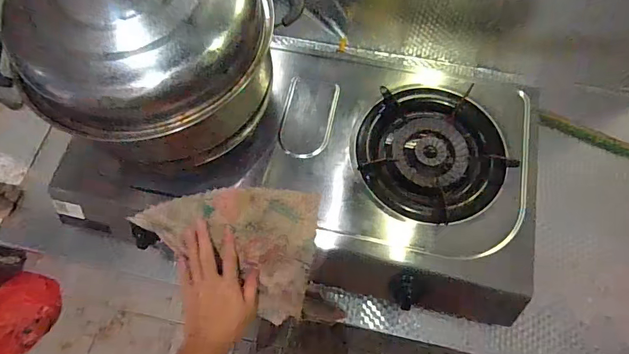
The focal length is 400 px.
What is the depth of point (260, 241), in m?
0.556
